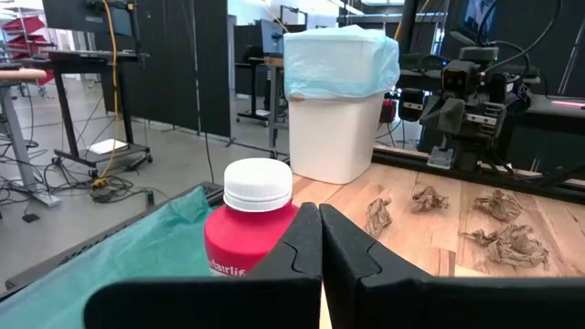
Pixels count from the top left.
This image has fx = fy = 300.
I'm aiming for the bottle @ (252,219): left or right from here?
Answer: Left
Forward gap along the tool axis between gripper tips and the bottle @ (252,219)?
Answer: 4.8 cm
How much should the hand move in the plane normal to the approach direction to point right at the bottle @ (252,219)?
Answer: Left 3.4 cm, down 2.8 cm
